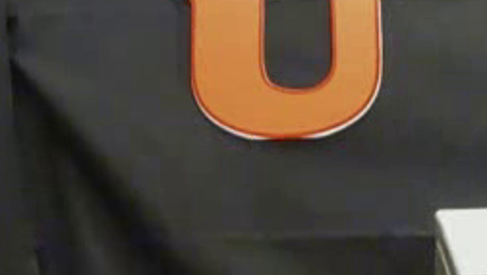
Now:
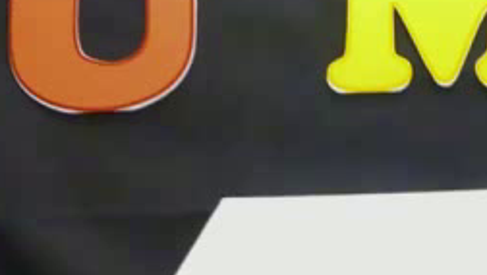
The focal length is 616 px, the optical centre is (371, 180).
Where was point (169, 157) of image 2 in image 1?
[349, 184]
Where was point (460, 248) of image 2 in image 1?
out of view
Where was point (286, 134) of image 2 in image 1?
[462, 161]
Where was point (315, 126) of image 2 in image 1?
out of view
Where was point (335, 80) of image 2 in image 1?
out of view
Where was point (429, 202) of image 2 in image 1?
out of view
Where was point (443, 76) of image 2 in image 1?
out of view
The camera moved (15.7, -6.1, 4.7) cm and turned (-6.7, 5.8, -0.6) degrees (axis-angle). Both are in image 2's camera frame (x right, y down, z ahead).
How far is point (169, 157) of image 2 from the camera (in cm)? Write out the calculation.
In image 1: (349, 184)
Lens distortion: too large to triangulate
Depth by eye ≈ 76.2 cm
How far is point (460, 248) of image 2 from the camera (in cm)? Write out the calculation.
In image 1: out of view, so can't triangulate
Depth by eye ≈ 45.4 cm
